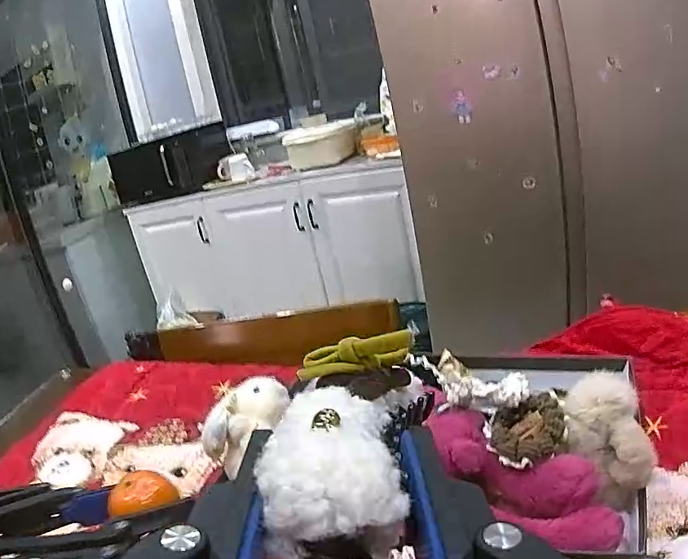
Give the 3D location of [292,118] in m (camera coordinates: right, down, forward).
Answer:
(-0.232, -0.730, 2.183)

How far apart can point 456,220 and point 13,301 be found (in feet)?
5.507

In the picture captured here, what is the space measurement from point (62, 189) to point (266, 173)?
0.978 m

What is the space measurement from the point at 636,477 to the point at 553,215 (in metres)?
0.990

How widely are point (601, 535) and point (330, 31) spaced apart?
2134 millimetres

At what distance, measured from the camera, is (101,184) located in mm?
2202

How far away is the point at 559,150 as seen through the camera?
42.59 inches

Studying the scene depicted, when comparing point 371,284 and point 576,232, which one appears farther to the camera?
point 371,284

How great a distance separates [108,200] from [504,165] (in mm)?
1895

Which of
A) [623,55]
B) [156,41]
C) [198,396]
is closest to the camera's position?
[198,396]

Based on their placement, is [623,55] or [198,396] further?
[623,55]

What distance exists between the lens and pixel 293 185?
1.800 m

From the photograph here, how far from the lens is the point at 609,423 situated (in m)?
0.296

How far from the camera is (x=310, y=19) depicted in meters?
1.979

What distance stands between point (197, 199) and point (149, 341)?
129.1 cm

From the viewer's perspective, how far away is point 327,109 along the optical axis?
2.117 m

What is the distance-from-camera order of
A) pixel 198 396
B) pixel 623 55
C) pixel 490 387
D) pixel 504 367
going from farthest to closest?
1. pixel 623 55
2. pixel 198 396
3. pixel 504 367
4. pixel 490 387

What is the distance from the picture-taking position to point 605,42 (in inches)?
36.59

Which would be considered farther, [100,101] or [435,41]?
[100,101]

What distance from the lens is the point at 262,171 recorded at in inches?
76.43

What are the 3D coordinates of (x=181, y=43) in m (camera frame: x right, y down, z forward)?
(-0.759, -1.122, 2.091)

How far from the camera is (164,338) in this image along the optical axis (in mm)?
767

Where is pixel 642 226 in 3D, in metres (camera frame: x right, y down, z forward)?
(0.728, -0.140, 1.065)
